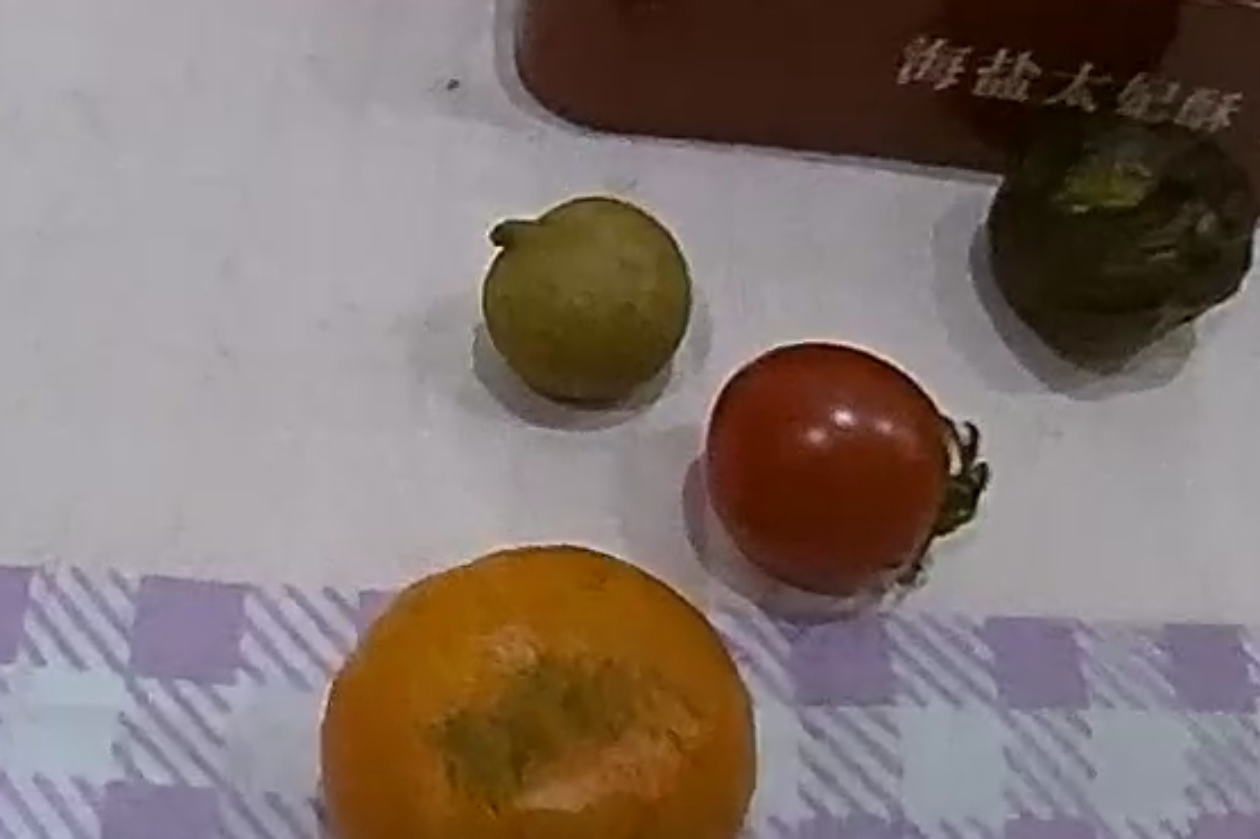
Q: So that the arms' paths don't cross, which object should the right-hand arm in the image handle, the dark wrinkled fruit at pixel (1123, 227) or the tomato at pixel (833, 464)? Format: JSON
A: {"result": "the dark wrinkled fruit"}
Q: If the robot visits the large orange at pixel (539, 751) first and then the tomato at pixel (833, 464), which way does it travel between them, left or right? Format: JSON
A: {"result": "right"}
Q: If someone looks at a mirrored copy of this photo, which side, right or left, should they search for the dark red toffee tin at pixel (1032, 80)? Format: JSON
A: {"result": "left"}
Q: In 'from the camera, the dark wrinkled fruit at pixel (1123, 227) is on the ___ of the large orange at pixel (539, 751)', which option is correct, left or right? Format: JSON
A: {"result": "right"}
Q: When the dark red toffee tin at pixel (1032, 80) is dragged toward the photo's centre, which side of it trails, right or left? Format: JSON
A: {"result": "right"}
